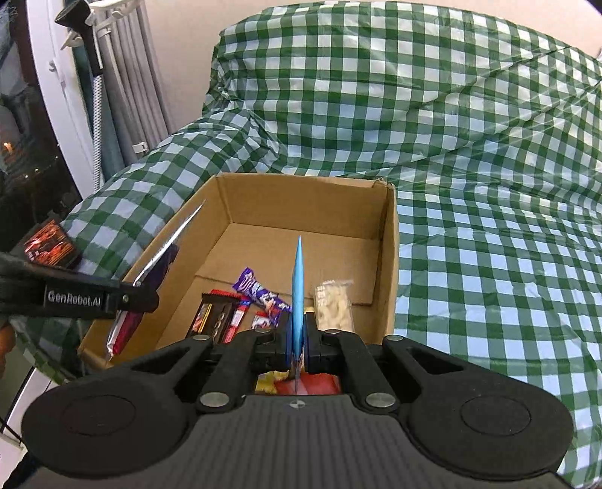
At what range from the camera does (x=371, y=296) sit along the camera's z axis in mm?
354

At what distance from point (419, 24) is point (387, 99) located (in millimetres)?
211

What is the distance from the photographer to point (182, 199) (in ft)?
1.402

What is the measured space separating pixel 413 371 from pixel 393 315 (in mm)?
163

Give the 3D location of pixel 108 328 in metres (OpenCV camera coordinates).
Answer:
(-0.207, 0.083, 0.248)

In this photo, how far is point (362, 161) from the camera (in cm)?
59.6

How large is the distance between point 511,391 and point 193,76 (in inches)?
42.84

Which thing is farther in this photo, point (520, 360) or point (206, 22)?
point (206, 22)

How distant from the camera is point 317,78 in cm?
55.2

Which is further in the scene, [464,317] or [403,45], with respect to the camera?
[403,45]

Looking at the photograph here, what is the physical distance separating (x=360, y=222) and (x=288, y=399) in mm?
386

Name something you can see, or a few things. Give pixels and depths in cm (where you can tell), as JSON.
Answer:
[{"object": "purple wrapper", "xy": [260, 293], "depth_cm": 34.4}, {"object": "thin blue packet", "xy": [298, 285]}]

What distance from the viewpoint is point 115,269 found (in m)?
0.310

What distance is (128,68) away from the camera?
661 millimetres

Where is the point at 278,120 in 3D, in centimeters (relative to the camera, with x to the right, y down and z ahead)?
(-4.7, -31.7, 62.5)

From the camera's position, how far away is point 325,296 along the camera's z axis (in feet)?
1.087

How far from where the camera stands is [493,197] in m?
0.516
